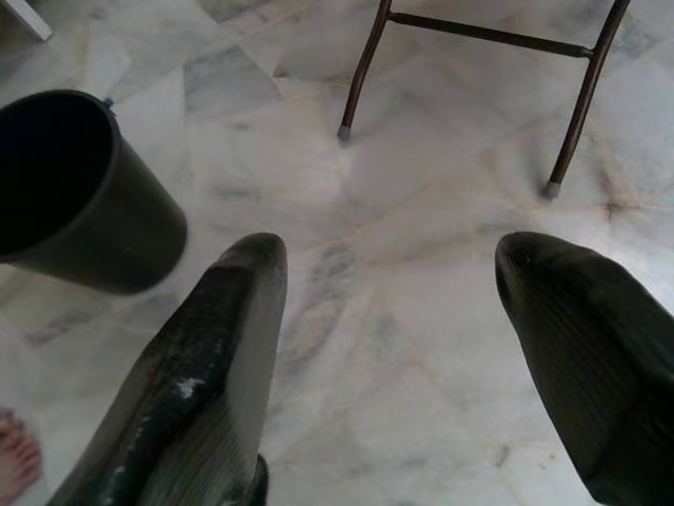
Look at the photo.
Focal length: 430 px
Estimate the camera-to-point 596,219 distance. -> 30 in
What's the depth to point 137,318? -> 33 in
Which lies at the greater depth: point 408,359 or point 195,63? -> Point 195,63
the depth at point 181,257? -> 34 in
